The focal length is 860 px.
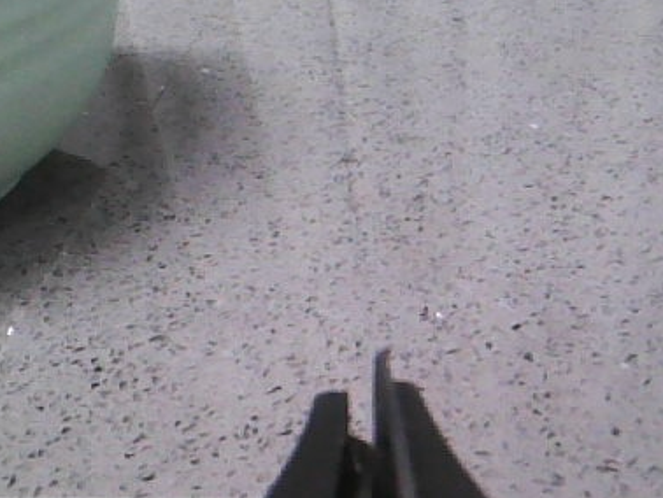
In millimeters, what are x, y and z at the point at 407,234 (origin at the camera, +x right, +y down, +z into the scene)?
(23, -4, 256)

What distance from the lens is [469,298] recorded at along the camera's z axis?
228mm

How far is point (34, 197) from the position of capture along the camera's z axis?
29.6 centimetres

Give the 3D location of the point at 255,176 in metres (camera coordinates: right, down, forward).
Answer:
(-0.026, -0.025, 0.293)

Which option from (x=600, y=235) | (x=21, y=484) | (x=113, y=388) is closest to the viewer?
(x=21, y=484)

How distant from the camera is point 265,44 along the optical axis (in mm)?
393

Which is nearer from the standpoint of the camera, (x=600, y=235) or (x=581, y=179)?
(x=600, y=235)

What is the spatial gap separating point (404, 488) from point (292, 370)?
128 mm

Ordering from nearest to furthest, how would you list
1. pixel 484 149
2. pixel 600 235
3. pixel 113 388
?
1. pixel 113 388
2. pixel 600 235
3. pixel 484 149

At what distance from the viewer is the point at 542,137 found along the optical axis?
0.971ft

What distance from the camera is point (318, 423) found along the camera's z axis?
102 millimetres

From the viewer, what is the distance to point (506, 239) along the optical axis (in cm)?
24.9

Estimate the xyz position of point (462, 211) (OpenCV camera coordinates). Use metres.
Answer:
(0.040, -0.012, 0.263)

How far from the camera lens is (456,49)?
1.198ft

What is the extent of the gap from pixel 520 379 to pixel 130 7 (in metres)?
0.332

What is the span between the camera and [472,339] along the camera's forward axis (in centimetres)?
21.6

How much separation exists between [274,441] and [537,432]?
0.058 m

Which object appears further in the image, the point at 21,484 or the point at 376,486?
the point at 21,484

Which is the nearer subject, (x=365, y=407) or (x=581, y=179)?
(x=365, y=407)

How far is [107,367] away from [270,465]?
0.184 ft

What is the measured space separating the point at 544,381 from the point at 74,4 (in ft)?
0.539

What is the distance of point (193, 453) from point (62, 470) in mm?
29

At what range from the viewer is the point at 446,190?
273 mm
